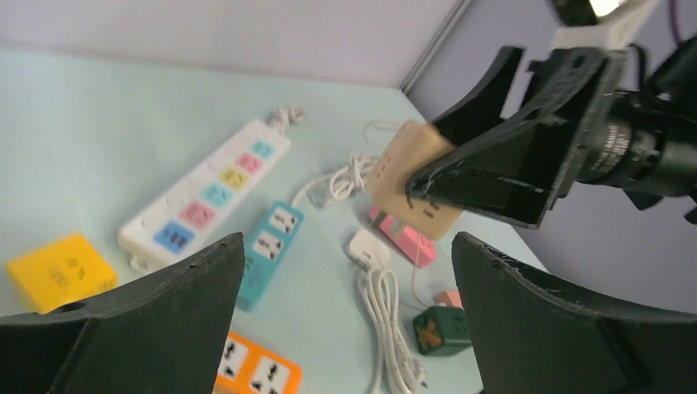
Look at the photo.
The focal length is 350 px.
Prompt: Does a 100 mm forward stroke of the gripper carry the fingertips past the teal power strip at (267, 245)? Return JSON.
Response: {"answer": false}

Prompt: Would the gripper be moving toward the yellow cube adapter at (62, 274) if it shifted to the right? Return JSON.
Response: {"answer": false}

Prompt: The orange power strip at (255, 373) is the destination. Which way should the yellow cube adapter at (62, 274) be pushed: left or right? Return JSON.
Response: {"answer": "right"}

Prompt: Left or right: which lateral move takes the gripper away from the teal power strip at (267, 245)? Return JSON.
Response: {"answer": "right"}

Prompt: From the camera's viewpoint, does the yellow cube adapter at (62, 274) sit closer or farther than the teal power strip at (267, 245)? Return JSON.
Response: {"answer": "closer"}

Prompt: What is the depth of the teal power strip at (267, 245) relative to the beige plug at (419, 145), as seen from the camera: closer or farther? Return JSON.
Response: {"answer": "farther"}

